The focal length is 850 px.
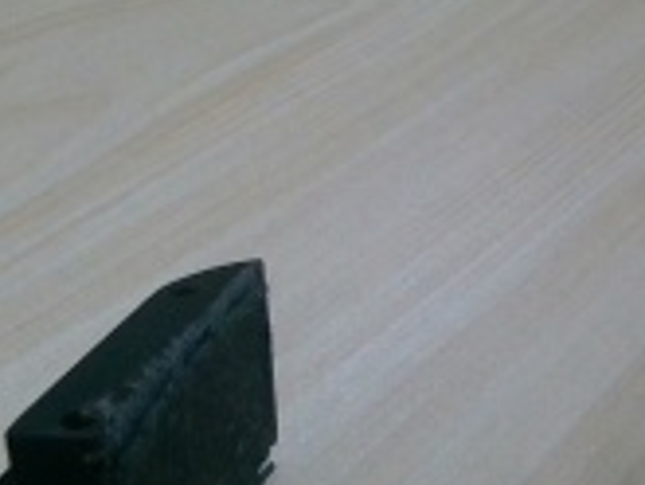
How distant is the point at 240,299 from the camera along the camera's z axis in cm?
9.0

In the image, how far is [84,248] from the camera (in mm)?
185

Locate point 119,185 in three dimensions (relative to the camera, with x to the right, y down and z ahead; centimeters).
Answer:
(-4.2, -1.2, 19.6)

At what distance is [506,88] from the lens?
0.224 metres

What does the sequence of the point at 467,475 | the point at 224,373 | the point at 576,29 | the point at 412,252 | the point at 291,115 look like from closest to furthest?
the point at 224,373 → the point at 467,475 → the point at 412,252 → the point at 291,115 → the point at 576,29

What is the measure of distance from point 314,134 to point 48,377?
8.1 centimetres

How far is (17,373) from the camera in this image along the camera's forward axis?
0.167 metres

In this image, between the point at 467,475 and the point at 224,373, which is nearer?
the point at 224,373

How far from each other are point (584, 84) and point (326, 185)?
8.2 cm

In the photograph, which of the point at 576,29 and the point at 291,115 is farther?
the point at 576,29

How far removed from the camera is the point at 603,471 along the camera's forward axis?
15.4 centimetres

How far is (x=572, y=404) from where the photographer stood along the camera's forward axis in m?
0.163

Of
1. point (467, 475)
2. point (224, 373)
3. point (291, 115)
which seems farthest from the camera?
point (291, 115)

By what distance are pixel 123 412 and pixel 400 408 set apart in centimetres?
9.7

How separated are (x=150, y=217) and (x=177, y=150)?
0.066 feet

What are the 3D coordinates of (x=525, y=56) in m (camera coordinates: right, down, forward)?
(0.057, -0.052, 0.232)

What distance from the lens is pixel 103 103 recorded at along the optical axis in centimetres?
21.2

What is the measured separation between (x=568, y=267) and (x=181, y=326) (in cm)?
12.2

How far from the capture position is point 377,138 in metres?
0.209

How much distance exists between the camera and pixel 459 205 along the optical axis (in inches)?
7.72

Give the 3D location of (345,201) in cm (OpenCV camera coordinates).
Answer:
(0.6, -0.9, 19.6)

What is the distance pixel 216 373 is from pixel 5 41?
0.165 metres

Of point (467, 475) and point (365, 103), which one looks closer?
point (467, 475)
